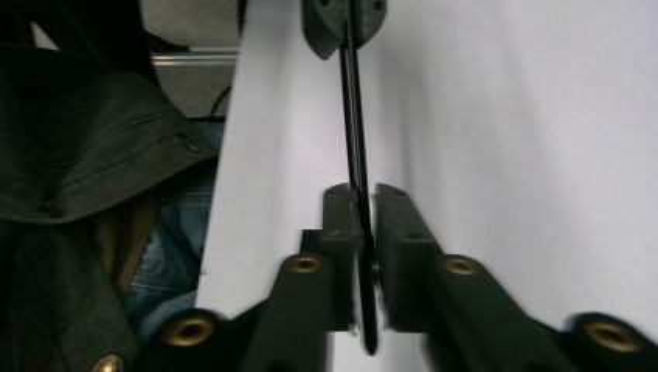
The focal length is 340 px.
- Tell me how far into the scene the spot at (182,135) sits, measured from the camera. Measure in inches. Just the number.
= 11.4
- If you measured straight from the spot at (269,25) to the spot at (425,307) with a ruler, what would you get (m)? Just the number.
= 0.271
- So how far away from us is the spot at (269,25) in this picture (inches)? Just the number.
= 11.0
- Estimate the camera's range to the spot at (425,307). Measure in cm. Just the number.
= 7.0
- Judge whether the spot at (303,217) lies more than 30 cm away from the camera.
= no
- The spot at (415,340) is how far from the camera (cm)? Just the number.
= 16.2
